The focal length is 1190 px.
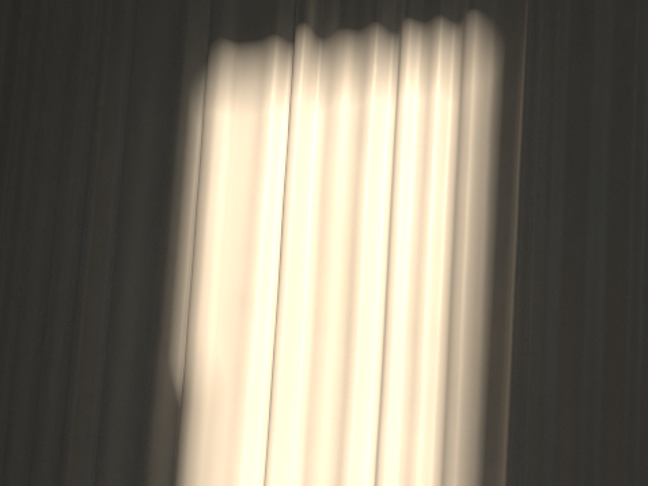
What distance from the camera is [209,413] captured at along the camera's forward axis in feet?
22.6

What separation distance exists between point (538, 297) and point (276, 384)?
5.03 ft

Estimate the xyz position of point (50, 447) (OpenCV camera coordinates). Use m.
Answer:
(-1.66, 1.24, 7.24)

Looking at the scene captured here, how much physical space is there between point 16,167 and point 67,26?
38.2 inches

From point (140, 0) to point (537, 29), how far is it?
2558 mm

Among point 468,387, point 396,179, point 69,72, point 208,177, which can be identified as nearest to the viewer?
point 468,387

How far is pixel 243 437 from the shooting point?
673cm

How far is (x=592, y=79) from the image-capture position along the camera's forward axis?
6.49 m

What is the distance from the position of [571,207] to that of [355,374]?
1.46 m

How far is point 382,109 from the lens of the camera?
7004 mm

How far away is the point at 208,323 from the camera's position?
7.02 metres

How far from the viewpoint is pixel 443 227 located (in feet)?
21.8

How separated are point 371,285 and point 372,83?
45.9 inches

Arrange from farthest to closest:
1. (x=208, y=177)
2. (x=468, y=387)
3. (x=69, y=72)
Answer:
(x=69, y=72) > (x=208, y=177) > (x=468, y=387)

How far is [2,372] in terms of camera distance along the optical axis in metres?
7.54

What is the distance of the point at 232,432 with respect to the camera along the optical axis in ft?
22.2

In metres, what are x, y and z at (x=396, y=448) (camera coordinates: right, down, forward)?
(0.39, 1.10, 6.35)

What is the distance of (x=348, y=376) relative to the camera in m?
6.57

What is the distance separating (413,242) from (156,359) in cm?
168

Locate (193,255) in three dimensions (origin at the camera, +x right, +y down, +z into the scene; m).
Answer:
(-0.76, 0.08, 7.15)

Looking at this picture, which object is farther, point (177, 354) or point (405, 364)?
point (177, 354)

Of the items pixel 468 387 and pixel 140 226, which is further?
pixel 140 226
